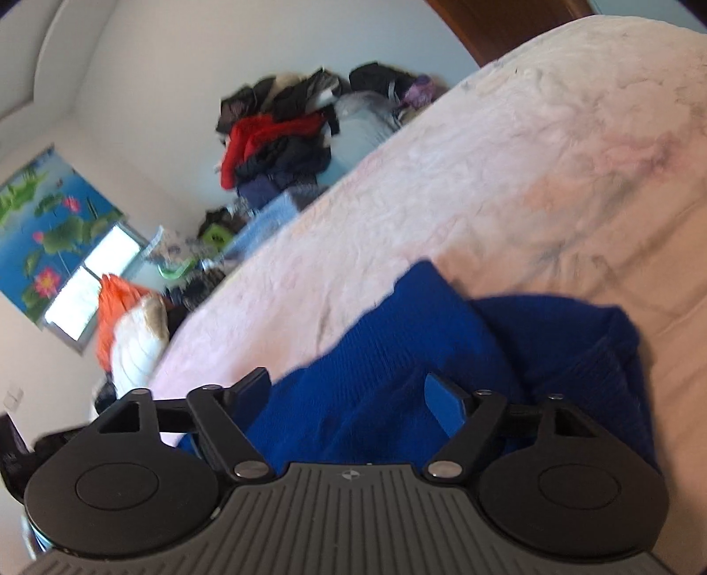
Judging by eye, the point at (280, 27) is 156.3 cm from the camera.
Between the point at (161, 82) and the blue knit garment seen at (397, 354), the one more in the foreground is the blue knit garment seen at (397, 354).
The camera's distance to the point at (392, 267) comes out to 26.9 cm.
The actual distance between the point at (109, 288) and the blue knit garment seen at (397, 354) is close to 138.8 cm.
